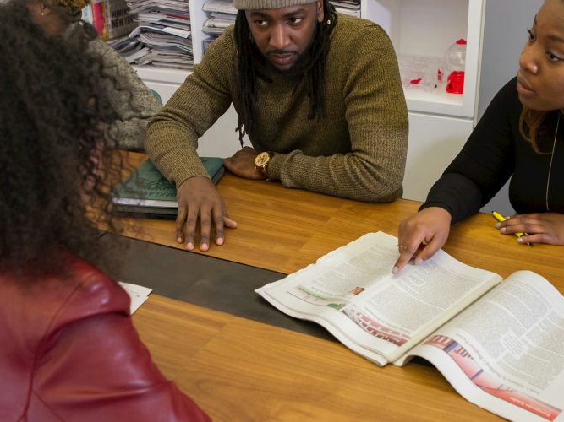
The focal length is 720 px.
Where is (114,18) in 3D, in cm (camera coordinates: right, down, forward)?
(-72, -83, 312)

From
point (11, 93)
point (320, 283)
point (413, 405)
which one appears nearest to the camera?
point (11, 93)

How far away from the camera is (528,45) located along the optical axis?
1425 mm

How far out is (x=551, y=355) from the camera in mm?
1086

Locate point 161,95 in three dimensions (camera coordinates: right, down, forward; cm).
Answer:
(-51, -49, 308)

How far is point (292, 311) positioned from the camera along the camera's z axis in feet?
4.03

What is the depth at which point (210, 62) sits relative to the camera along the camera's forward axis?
1899 millimetres

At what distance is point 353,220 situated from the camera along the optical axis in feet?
5.13

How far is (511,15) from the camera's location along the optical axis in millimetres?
2658

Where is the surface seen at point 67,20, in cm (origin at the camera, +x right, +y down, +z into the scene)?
(-30, -27, 101)

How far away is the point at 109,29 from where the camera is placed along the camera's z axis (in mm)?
3109

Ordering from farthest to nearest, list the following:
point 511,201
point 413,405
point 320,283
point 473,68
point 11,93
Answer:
point 473,68 > point 511,201 > point 320,283 > point 413,405 > point 11,93

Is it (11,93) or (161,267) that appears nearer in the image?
(11,93)

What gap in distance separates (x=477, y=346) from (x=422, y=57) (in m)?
1.92

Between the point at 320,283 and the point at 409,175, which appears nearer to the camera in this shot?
the point at 320,283

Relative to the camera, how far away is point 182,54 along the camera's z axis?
3003 millimetres

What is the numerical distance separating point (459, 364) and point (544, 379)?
12 cm

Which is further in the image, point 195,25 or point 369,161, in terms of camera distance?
point 195,25

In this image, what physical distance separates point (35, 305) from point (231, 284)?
624 millimetres

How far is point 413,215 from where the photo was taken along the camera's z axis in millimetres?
1481

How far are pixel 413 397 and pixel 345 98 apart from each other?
0.92 meters

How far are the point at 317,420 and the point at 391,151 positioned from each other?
33.6 inches

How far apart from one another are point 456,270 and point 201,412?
644 millimetres
